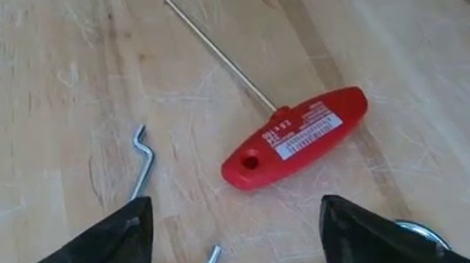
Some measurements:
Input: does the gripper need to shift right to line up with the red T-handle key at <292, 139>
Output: yes
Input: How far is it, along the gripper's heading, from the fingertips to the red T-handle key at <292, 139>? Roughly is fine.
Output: 6 cm
